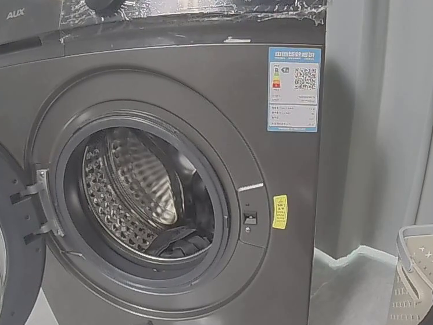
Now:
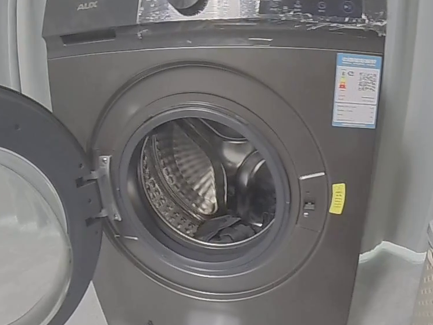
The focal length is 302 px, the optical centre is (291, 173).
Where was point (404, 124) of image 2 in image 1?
[378, 123]
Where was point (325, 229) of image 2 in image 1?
[270, 244]
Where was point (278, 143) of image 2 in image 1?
[211, 152]
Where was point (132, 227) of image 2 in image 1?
[76, 242]
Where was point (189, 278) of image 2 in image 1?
[136, 295]
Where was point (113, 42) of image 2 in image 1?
[40, 49]
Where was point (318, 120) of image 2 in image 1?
[252, 125]
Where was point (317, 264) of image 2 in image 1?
[265, 282]
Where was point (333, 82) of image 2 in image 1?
[265, 81]
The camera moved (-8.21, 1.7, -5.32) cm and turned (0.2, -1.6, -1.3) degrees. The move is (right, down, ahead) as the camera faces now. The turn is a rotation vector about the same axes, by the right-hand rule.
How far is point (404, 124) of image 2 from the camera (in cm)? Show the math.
In image 1: (378, 123)
Lens distortion: too large to triangulate
Depth by eye ≈ 106.2 cm
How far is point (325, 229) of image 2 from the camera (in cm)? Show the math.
In image 1: (270, 244)
Lens distortion: small
Corrected for the turn = (270, 244) rotated by (-0.2, 1.6, 1.3) degrees = (277, 245)
Disparity in x = 277 - 325 = -48 px
Pixels from centre = 277 - 291 = -14 px
Depth = (focal length × move right - pixels from centre × move ahead) / disparity = (302 × (-8.21) - (-14) × (-5.32)) / (-48) = (-2479.42 - 74.48) / (-48) = -2553.9 / (-48) = 53.2 cm
